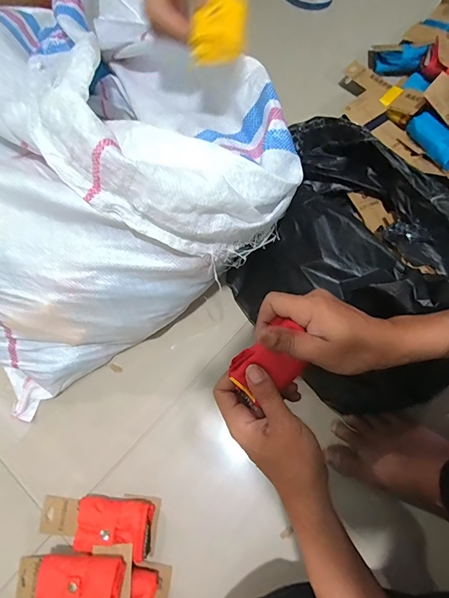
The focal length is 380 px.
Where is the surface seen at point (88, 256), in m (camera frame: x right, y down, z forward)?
(-0.153, -0.048, 0.428)

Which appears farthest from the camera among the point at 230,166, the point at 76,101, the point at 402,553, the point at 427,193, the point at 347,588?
the point at 427,193

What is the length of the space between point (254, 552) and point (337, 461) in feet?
0.524

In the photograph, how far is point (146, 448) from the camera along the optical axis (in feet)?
1.779

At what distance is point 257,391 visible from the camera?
0.372m

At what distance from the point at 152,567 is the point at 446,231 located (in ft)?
2.029

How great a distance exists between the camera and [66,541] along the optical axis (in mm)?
514

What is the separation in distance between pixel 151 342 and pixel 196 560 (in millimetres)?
303

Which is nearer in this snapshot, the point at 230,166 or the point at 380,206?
the point at 230,166

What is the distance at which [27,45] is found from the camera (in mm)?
563

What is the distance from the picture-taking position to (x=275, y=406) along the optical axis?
367 millimetres

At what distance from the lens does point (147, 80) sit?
61.2 centimetres

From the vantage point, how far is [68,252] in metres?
0.427

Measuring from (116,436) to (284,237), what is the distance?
0.375m

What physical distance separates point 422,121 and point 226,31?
0.383 m

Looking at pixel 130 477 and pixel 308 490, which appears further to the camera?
pixel 130 477

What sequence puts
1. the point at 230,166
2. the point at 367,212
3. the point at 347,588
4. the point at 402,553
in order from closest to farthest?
the point at 347,588
the point at 230,166
the point at 402,553
the point at 367,212

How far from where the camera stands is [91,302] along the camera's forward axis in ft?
1.483

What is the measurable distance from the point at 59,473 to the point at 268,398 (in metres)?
0.359

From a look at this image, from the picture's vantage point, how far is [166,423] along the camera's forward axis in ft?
1.809

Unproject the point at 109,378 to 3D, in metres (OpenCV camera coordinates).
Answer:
(-0.176, 0.122, 0.579)

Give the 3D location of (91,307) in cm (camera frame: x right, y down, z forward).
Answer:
(-16.0, 1.1, 45.8)

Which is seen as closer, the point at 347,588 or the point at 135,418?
the point at 347,588
